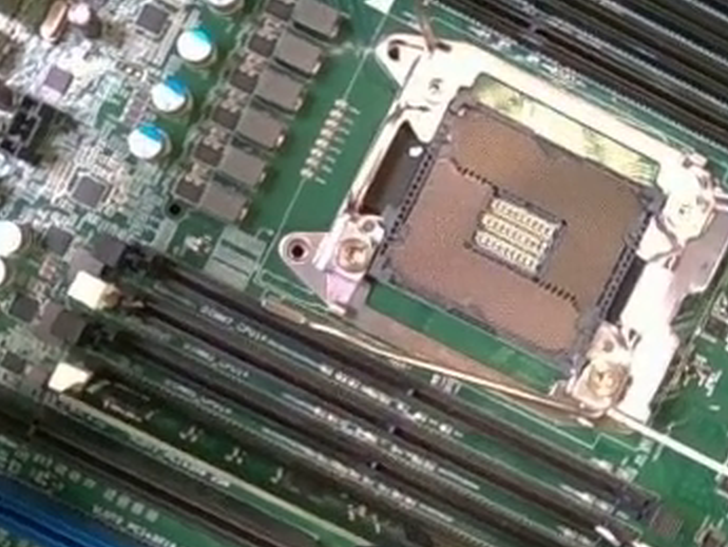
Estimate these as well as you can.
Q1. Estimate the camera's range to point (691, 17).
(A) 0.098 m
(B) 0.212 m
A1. B

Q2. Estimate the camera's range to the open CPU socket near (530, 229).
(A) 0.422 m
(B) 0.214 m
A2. B

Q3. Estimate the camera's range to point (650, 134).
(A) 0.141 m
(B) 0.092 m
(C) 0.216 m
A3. C

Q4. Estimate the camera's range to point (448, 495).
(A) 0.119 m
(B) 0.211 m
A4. B

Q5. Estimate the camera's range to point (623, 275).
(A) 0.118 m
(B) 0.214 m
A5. B

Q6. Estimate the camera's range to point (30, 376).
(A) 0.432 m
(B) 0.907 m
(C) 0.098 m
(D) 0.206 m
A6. D

